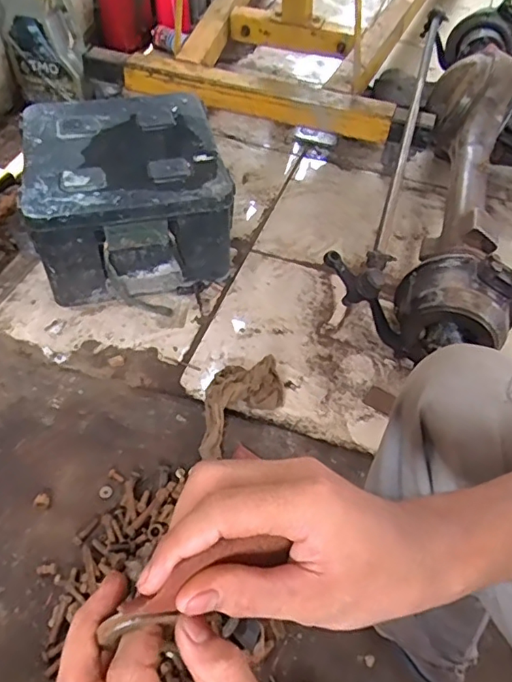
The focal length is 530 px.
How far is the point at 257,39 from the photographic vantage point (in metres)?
1.517

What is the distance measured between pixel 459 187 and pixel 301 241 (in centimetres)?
35.0

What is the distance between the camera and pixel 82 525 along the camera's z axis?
781mm

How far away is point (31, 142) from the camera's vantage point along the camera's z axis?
1.005 meters

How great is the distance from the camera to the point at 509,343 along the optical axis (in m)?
1.008

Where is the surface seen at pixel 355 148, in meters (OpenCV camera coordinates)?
(0.264, -0.512, 1.414)

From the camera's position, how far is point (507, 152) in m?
1.259

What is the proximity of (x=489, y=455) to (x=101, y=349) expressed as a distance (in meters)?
0.775

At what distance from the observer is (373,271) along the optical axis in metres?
0.876

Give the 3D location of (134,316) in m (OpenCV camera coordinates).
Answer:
(-0.242, -0.050, 1.058)

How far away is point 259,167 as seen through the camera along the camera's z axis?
53.44 inches

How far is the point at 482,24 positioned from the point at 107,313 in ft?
3.665

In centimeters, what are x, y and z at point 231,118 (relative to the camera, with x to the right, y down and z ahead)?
(-6.5, -60.4, 143.8)

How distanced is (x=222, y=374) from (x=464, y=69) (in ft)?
2.976

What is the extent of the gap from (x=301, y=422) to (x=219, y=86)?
875 millimetres

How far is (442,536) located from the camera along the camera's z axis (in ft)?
0.849

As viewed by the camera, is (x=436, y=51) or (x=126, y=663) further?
(x=436, y=51)

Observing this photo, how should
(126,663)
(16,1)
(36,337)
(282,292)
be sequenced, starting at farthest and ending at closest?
(16,1) > (282,292) > (36,337) > (126,663)

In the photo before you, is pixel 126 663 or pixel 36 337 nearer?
pixel 126 663

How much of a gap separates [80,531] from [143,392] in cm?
25.3

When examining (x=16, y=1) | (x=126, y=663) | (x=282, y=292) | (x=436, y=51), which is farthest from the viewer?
(x=436, y=51)

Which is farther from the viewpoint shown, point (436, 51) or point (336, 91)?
point (436, 51)

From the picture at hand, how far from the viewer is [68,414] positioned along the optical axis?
34.90 inches
